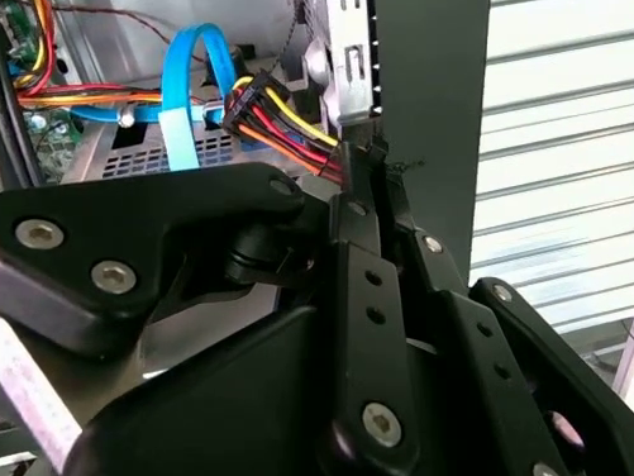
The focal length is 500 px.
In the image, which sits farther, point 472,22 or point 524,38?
point 524,38

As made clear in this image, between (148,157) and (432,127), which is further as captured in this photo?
(148,157)

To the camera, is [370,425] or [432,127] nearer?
[370,425]

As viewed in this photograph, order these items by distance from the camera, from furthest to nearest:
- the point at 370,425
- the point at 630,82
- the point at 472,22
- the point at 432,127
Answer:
the point at 630,82
the point at 432,127
the point at 472,22
the point at 370,425

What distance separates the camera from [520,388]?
8.3 centimetres

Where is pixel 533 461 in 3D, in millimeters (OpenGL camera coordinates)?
(30, -30, -69)

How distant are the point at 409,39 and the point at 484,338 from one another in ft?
0.32

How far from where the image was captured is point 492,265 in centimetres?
47.3

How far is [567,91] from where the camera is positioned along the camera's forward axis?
0.37 metres

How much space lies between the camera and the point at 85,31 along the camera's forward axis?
11.32 inches

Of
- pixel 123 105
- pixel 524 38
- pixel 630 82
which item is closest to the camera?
pixel 123 105

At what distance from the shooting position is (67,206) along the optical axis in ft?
0.25

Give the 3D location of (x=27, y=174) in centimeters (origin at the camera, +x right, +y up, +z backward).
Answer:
(-14.0, 3.1, -24.1)

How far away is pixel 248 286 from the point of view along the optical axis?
4.40 inches

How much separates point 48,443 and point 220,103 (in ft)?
0.63

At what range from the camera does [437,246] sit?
0.13 meters

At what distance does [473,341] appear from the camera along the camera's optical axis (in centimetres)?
8.8

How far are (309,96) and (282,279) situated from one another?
16.3 centimetres

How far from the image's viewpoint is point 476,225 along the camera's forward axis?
1.444ft

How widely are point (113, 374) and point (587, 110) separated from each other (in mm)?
413

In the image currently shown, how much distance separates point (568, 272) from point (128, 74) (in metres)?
0.44

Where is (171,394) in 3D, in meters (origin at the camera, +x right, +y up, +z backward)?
(-0.018, -0.019, -0.064)

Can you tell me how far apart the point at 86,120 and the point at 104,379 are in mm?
280
